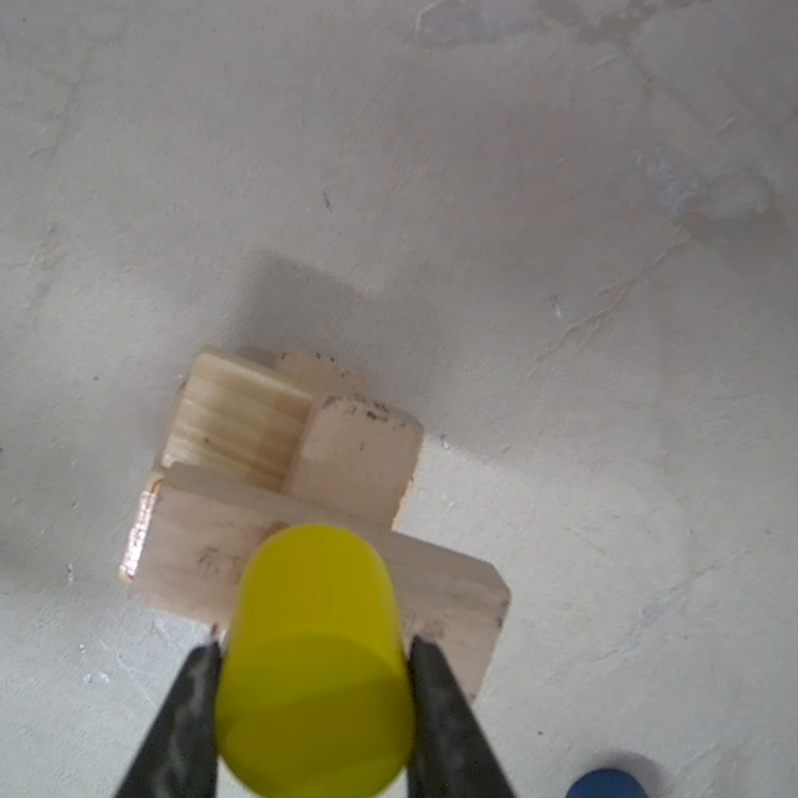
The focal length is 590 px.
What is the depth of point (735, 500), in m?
0.19
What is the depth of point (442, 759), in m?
0.07
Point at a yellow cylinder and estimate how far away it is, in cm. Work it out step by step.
Position in the image: (311, 697)
Edges: (222, 667), (405, 667)
Size in pixels = 405 - 222 = 183 px
Physical size ≈ 2.6 cm
Depth = focal length * physical size / size in pixels = 590 * 2.6 / 183 = 8.4 cm
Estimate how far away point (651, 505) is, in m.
0.19
